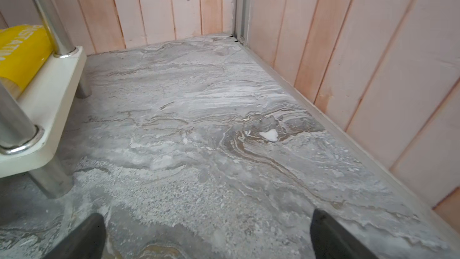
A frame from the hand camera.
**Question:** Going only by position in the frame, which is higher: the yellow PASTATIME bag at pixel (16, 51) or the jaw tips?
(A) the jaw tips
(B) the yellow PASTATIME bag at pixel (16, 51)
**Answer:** B

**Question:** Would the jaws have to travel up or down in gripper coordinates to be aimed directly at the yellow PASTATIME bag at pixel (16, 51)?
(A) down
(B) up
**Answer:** B

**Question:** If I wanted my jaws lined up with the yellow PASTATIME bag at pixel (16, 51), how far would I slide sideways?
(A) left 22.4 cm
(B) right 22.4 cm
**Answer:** A

